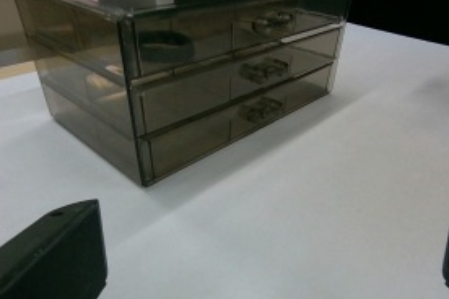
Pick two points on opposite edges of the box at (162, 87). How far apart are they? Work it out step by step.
Actual span ≈ 26.0 cm
Edge pixels: (43, 87), (331, 87)
Apparent span = 331 - 43 = 288 px
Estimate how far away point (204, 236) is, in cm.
20.0
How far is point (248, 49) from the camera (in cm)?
24.6
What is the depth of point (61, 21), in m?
0.21
